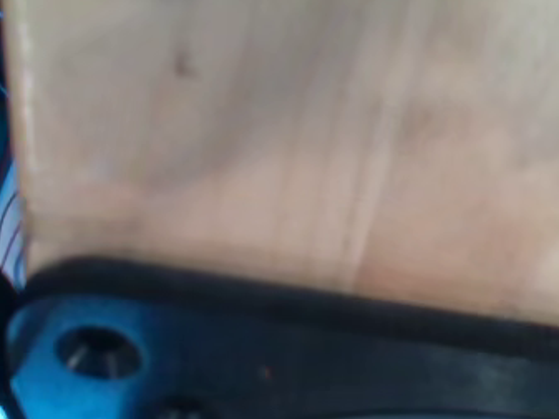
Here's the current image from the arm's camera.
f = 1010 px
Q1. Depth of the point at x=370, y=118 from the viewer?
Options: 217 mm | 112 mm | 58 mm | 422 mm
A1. 112 mm

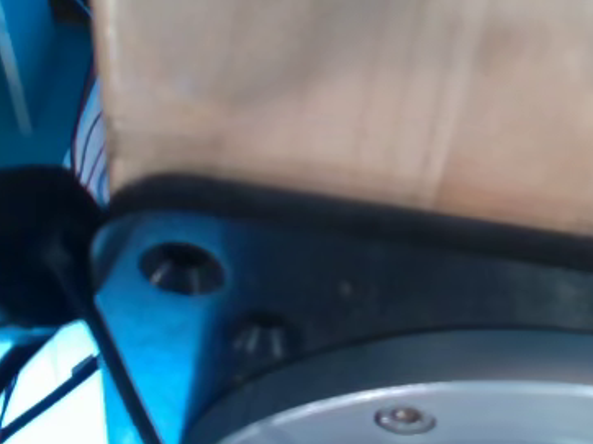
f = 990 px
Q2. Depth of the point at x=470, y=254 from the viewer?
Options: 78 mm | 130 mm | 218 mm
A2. 130 mm

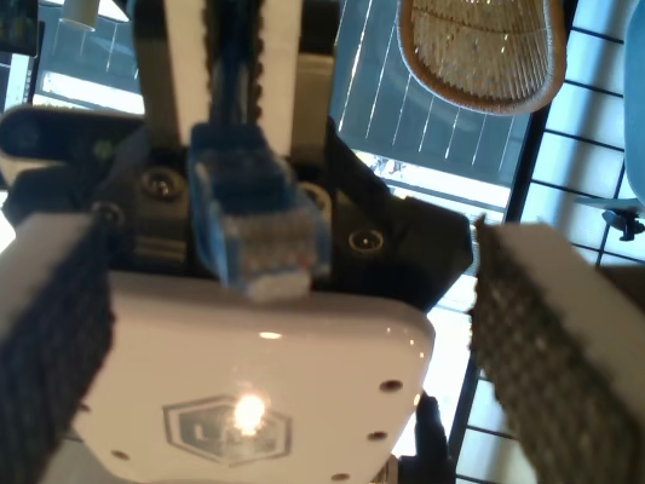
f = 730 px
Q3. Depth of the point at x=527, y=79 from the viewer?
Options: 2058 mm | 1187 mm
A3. 2058 mm

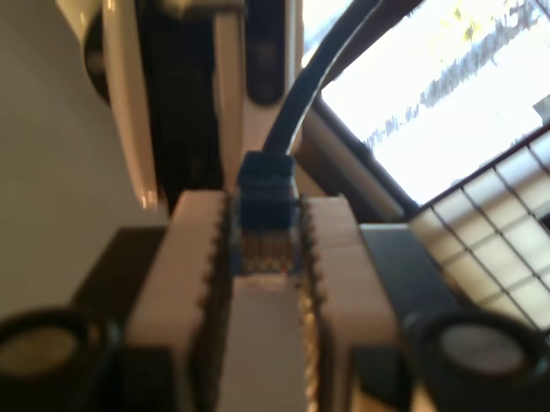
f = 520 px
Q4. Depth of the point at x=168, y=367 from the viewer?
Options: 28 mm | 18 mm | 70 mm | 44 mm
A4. 70 mm

